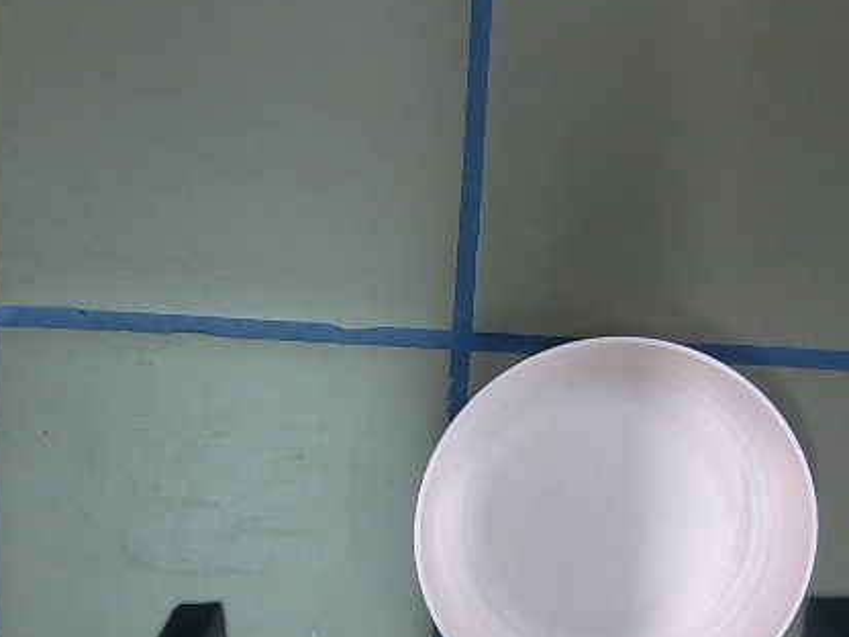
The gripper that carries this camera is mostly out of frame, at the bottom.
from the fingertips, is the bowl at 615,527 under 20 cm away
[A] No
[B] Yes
[A]

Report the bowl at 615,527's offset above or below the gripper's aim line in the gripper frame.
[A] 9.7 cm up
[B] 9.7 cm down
[B]

